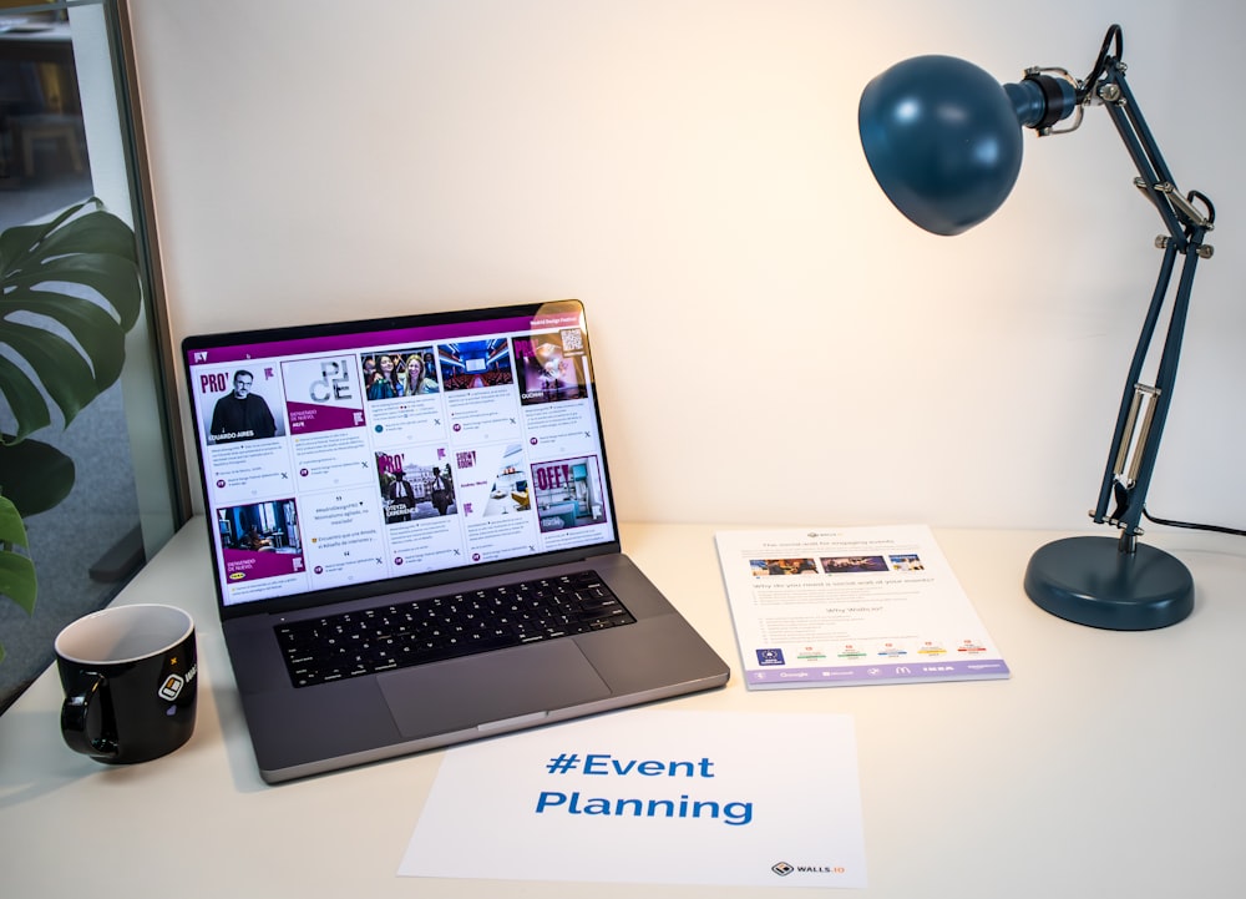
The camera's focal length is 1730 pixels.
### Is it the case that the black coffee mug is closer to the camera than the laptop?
yes

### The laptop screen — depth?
around 1.34 meters

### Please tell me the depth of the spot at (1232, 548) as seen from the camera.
around 1.41 meters

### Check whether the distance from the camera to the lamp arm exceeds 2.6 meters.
no

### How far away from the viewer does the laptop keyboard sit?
around 1.27 meters

